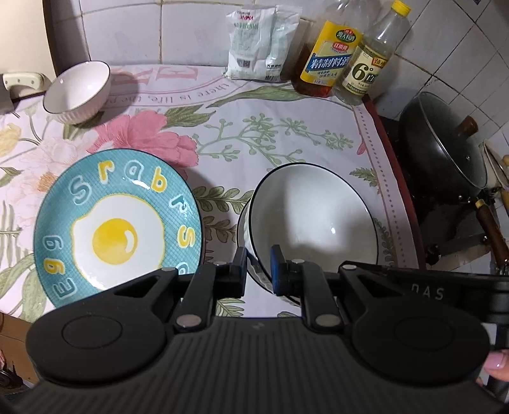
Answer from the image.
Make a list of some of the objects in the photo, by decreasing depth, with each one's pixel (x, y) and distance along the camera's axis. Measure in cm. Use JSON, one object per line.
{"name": "black gas stove", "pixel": [445, 229], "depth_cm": 46.3}
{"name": "white plastic packet", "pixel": [261, 38], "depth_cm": 32.2}
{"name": "black wok", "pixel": [444, 159], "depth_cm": 32.0}
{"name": "clear vinegar bottle", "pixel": [380, 41], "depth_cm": 30.8}
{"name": "brown cooking wine bottle", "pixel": [330, 42], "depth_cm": 30.7}
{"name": "small white ribbed bowl", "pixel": [79, 92], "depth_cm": 28.3}
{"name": "blue egg plate", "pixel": [115, 217], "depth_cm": 22.8}

